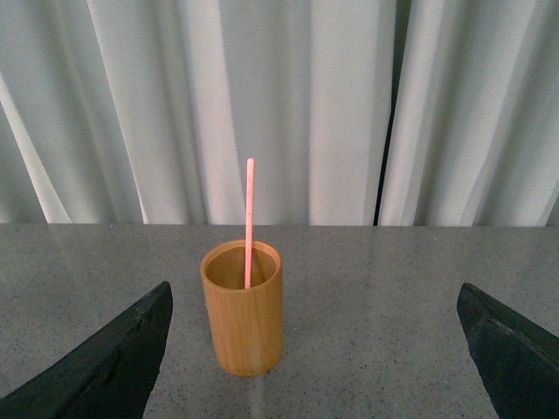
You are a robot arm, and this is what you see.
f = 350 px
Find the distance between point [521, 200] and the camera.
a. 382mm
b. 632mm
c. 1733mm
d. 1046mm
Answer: b
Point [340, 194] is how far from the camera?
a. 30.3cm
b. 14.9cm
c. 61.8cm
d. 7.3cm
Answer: c
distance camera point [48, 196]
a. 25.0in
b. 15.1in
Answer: a
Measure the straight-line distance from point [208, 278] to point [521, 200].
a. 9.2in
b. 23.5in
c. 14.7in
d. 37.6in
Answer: b
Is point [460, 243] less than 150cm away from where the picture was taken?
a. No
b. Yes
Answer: b
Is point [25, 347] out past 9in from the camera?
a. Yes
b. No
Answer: a
